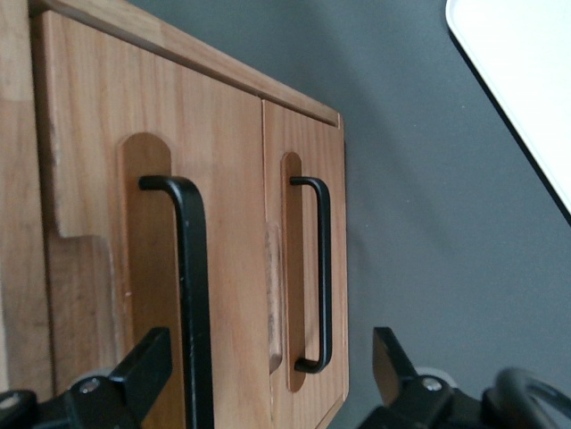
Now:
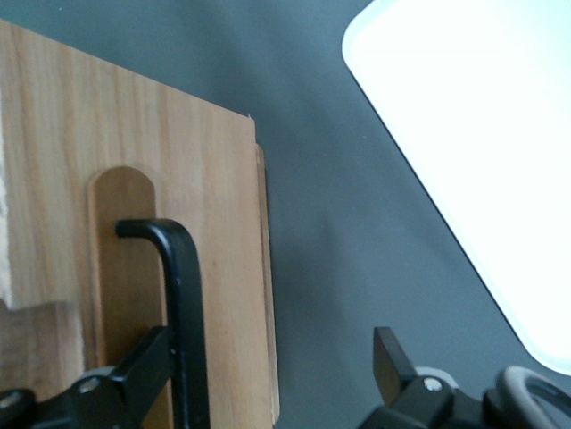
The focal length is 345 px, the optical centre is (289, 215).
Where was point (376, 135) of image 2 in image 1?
[476, 103]
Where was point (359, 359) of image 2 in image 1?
[442, 340]
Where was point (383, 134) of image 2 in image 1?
[485, 102]
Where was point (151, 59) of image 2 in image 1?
[217, 24]
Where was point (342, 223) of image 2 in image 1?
[431, 198]
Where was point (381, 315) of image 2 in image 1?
[471, 294]
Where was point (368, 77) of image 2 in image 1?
[472, 39]
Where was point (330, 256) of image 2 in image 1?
[415, 232]
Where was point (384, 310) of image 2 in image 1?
[475, 290]
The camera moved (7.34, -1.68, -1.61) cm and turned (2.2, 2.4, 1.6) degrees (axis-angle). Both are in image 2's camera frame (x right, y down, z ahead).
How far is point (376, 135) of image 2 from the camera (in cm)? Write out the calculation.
In image 1: (476, 103)
Lens distortion: small
With the camera's turn undone = (476, 103) rotated by (-2.2, -2.4, -1.6) degrees = (453, 115)
Parallax in x = 453 - 376 = 77 px
Pixels from centre = 453 - 289 = 164 px
Depth = (focal length × move right - pixels from centre × move ahead) / parallax = (345 × 7.34 - 164 × (-1.61)) / 77 = (2532.3 - (-264.04)) / 77 = 2796.34 / 77 = 36.3 cm
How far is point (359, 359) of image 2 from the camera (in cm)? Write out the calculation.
In image 1: (442, 340)
Lens distortion: small
With the camera's turn undone = (442, 340) rotated by (-2.2, -2.4, -1.6) degrees = (431, 349)
Parallax in x = 431 - 359 = 72 px
Pixels from centre = 431 - 289 = 142 px
Depth = (focal length × move right - pixels from centre × move ahead) / parallax = (345 × 7.34 - 142 × (-1.61)) / 72 = (2532.3 - (-228.62)) / 72 = 2760.92 / 72 = 38.3 cm
